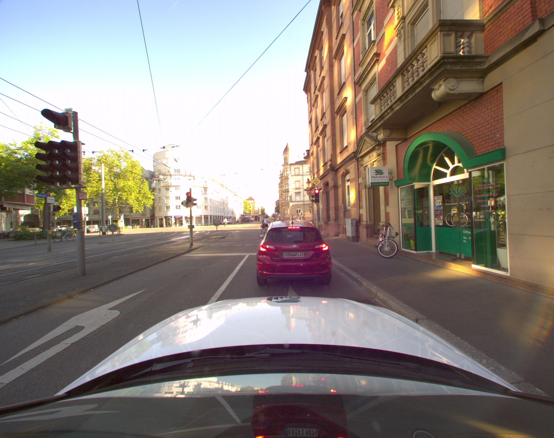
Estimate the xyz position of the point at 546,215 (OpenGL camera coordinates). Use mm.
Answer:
(4385, 44, -3417)

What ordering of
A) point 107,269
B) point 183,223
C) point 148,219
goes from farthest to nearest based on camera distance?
point 148,219
point 183,223
point 107,269

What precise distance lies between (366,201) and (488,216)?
5681 mm

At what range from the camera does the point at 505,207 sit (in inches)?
157

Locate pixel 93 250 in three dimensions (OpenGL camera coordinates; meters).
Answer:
(-10.14, -1.76, -11.18)

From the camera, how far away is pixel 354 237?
11350 mm

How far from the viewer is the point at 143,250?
10.6 meters

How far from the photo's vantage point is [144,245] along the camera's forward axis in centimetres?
1302

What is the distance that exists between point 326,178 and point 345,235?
207 inches

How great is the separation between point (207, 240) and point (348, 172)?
35.1 ft

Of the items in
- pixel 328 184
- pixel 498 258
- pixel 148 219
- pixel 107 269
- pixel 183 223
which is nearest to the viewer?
pixel 498 258

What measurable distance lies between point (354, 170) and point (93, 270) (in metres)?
11.8

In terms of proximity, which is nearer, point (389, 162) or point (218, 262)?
point (218, 262)

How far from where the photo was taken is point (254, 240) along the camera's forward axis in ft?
47.1

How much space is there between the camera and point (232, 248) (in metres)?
10.9

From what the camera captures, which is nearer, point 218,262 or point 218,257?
point 218,262

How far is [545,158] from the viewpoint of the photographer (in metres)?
3.41

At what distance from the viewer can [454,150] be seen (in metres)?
4.86

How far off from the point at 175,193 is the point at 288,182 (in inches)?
1359

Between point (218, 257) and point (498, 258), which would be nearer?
point (498, 258)

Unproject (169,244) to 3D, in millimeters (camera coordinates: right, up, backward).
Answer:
(-6942, -1644, -12879)

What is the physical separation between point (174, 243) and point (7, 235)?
26182mm

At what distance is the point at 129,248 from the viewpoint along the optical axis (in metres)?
11.8
